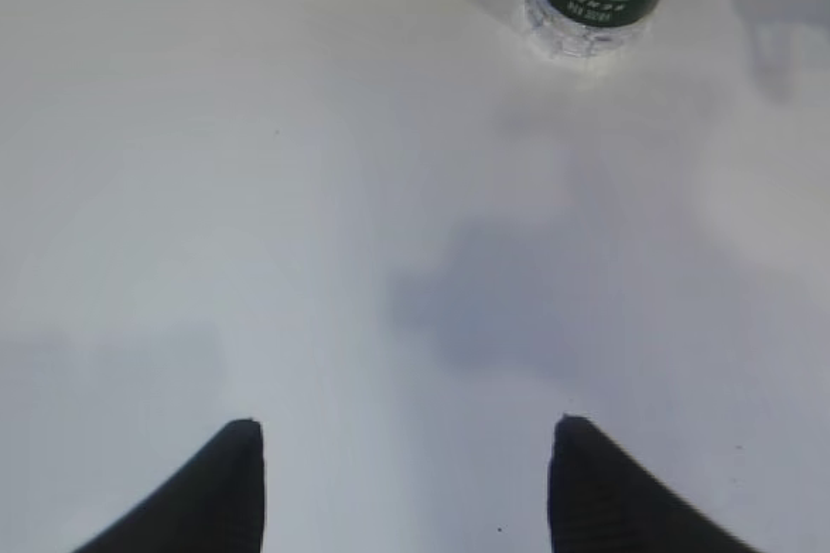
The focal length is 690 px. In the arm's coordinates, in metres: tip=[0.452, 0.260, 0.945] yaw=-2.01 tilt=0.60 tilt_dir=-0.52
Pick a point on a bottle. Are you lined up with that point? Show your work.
Bottle: pixel (587, 12)
Spot straight below the gripper: (376, 457)
Gap right in the image ≈ 0.085 m
Gap up in the image ≈ 0.185 m
Image right, in the arm's axes = (cos(yaw), sin(yaw)) = (cos(-2.01), sin(-2.01)) = (-0.425, -0.905)
Image up, in the arm's axes = (-sin(yaw), cos(yaw)) = (0.905, -0.425)
Move = gap right × image right + gap up × image up = 0.085 × (-0.425, -0.905) + 0.185 × (0.905, -0.425) = (0.131, -0.156) m
Target = tip + move = (0.452, 0.260) + (0.131, -0.156) = (0.583, 0.104) m
Length of the move = √(0.131² + (-0.156)²) = 0.204 m
Lined up (within 0.02 m)? 0.204 ≥ 0.02, so no
